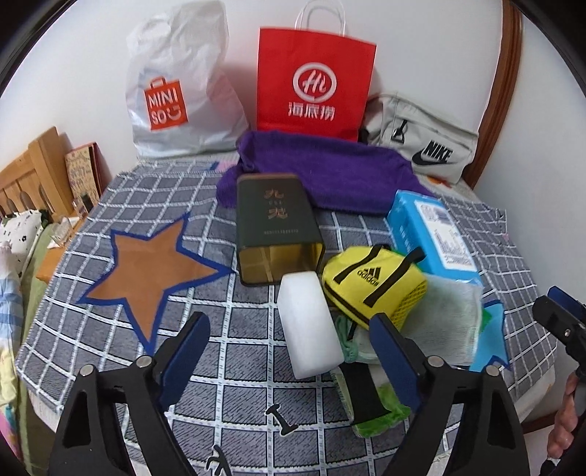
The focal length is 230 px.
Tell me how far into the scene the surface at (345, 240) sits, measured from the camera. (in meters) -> ~0.287m.
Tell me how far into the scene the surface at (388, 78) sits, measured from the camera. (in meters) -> ~0.404m.
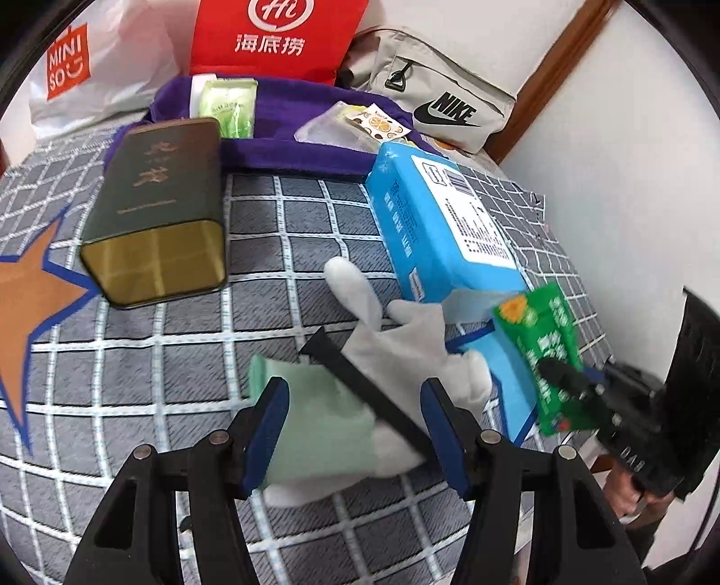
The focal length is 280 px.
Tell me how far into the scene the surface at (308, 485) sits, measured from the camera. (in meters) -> ~0.121m.
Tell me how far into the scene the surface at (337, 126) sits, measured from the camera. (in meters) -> ~0.260m.
